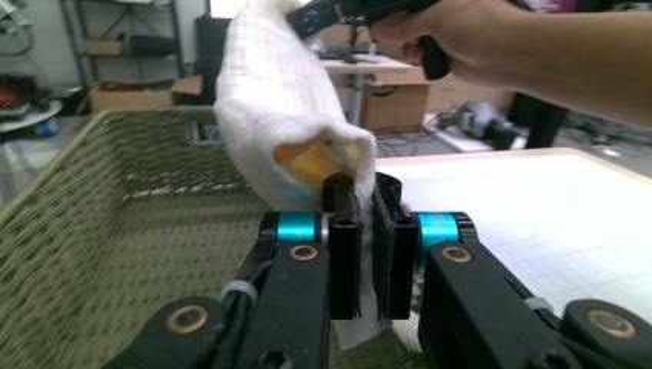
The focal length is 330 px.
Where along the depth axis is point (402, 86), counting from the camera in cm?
254 centimetres.
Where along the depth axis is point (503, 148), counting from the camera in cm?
242 centimetres.
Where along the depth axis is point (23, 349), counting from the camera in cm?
21 centimetres.
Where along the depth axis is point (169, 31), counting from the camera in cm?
274 centimetres.
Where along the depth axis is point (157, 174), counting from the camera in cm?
43 centimetres.
